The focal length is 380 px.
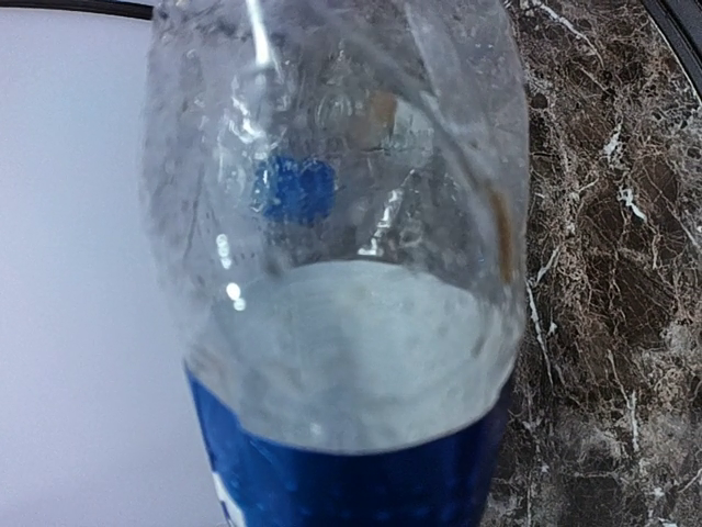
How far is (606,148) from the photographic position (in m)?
0.229

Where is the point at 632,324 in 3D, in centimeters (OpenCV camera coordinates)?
(20.9, 4.3, 21.3)

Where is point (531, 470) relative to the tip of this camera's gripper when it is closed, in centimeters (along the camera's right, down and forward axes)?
(16.4, 12.7, 17.6)

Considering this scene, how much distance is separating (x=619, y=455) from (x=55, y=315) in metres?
0.769

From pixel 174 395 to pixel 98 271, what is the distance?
0.261 m

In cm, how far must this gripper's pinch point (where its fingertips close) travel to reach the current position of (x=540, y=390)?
24.9

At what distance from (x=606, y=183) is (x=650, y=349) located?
4.97 inches

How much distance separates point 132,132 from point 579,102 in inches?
30.42

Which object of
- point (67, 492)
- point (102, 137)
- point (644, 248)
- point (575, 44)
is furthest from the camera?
point (102, 137)

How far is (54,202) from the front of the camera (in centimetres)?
54.9

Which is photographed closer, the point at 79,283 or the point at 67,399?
the point at 67,399

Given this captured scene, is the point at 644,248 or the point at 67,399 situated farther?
the point at 67,399

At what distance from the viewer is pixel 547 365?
0.270m

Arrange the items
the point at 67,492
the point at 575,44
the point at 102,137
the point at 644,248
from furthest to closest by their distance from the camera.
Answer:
the point at 102,137 > the point at 67,492 > the point at 575,44 > the point at 644,248

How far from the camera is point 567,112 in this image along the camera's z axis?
0.833 feet

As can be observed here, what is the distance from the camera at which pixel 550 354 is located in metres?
0.269

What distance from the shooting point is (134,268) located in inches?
24.27

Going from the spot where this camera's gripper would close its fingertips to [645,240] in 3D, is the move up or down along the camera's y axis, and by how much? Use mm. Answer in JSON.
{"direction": "up", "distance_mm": 71}

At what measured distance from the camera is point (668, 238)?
0.190 m

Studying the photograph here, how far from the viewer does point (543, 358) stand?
0.274 metres

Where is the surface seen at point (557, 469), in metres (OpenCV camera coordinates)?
(0.181, 0.172, 0.248)

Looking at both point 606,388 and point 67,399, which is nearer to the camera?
point 606,388

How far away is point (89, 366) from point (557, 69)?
755 millimetres

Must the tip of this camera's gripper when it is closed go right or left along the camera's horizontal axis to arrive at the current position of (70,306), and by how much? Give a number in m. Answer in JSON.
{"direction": "left", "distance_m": 0.473}

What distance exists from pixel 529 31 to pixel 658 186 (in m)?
0.186

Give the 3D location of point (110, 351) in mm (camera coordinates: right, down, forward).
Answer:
(-402, 151, 556)

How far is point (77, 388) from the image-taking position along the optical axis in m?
0.505
